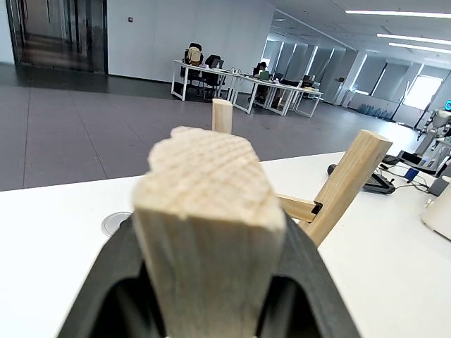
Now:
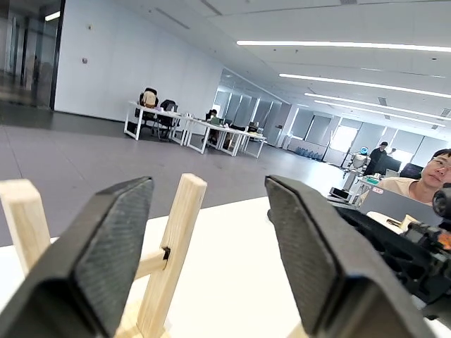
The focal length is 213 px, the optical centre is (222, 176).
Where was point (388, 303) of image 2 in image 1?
on the gripper
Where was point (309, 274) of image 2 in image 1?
on the gripper
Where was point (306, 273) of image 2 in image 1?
on the gripper
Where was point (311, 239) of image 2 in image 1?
on the gripper
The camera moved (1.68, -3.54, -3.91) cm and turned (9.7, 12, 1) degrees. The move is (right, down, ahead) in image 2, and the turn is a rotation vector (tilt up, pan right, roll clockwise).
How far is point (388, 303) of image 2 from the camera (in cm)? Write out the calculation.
Match in image 1: it moves with the camera, so can't triangulate
Estimated depth ≈ 5.1 cm
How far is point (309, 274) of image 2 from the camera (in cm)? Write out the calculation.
Match in image 1: it moves with the camera, so can't triangulate
Estimated depth ≈ 6.7 cm
